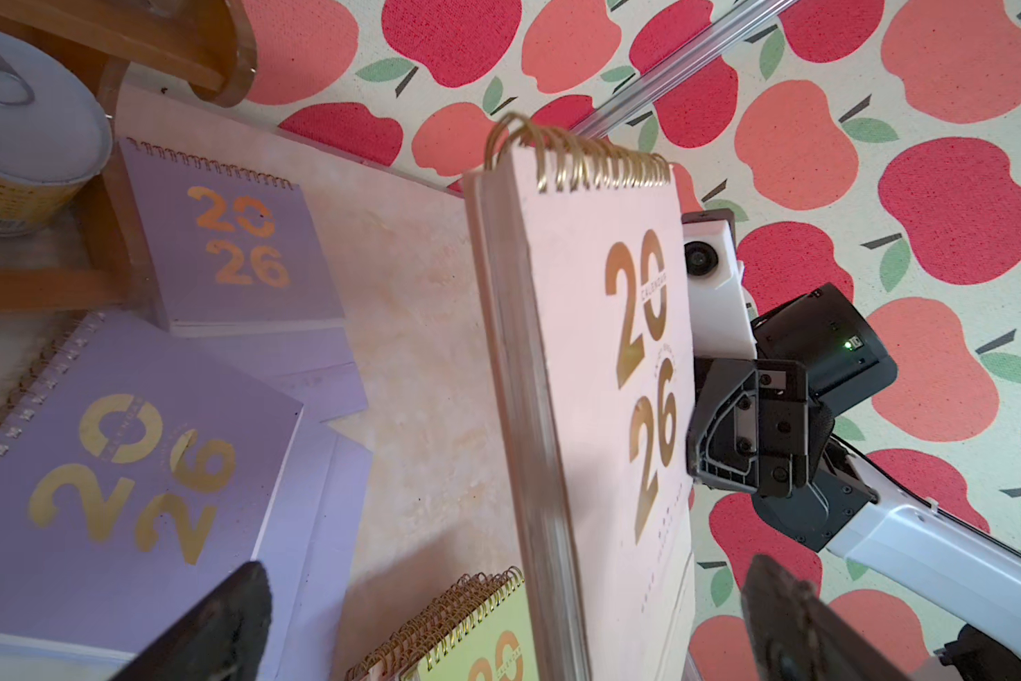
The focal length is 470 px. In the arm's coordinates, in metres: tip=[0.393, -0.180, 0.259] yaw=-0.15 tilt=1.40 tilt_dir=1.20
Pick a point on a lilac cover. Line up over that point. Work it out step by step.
Lilac cover: pixel (20, 580)
Spot straight below the gripper: (500, 578)
Offset right in the image ≈ -0.039 m
Offset up in the image ≈ 0.043 m
Image right, in the arm's axes = (cos(yaw), sin(yaw)) = (cos(-0.15), sin(-0.15)) = (0.989, -0.149)
Image up, in the arm's axes = (-sin(yaw), cos(yaw)) = (0.149, 0.989)
Move = offset right × image right + offset up × image up = -0.039 × (0.989, -0.149) + 0.043 × (0.149, 0.989) = (-0.032, 0.048) m
Target = tip + move = (0.393, -0.180) + (-0.032, 0.048) = (0.361, -0.132) m
Distance to move = √((-0.032)² + 0.048²) = 0.058 m
Lined up before moving (within 0.02 m)? 0.058 ≥ 0.02, so no
